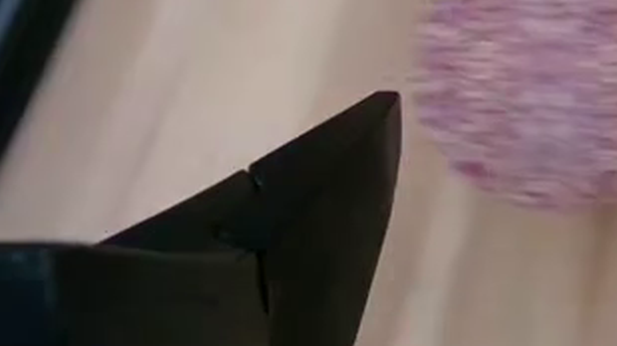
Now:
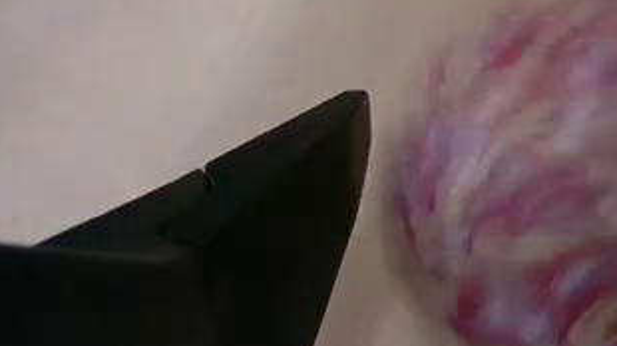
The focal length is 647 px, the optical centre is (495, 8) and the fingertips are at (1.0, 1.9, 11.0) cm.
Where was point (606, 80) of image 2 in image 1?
[567, 30]
